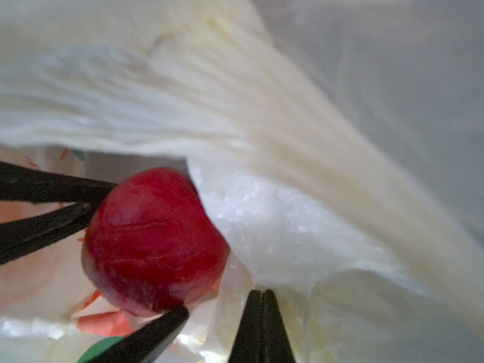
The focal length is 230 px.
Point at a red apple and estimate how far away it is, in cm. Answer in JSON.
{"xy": [154, 254], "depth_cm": 9.4}
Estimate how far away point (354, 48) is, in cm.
11.0
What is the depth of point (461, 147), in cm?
10.1
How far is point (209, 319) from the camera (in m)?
0.129
